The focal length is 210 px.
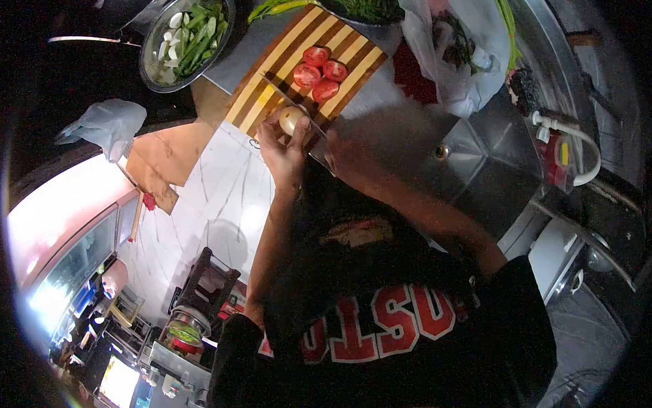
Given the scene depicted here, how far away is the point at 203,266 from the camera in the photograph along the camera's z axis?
133.2 cm

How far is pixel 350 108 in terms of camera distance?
38.6 cm

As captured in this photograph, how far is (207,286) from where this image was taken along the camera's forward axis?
1357 millimetres

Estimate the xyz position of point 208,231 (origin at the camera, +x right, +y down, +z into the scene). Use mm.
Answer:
(-849, 200, 1364)

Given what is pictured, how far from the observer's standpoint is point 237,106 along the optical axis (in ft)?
1.193

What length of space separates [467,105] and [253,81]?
1.383 feet

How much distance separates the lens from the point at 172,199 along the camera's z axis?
124.0 centimetres

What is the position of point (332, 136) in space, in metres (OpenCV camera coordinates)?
(0.010, -0.116, 0.351)

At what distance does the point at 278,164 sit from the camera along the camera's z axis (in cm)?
32.5

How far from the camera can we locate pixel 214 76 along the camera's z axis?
1.116 feet

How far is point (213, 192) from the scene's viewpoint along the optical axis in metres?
1.262

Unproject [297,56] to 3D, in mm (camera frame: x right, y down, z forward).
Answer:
(-57, -278, 329)

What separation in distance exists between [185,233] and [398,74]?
1.646 meters

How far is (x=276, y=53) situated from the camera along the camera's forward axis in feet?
1.073

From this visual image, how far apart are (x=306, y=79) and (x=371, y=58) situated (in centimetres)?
13.6
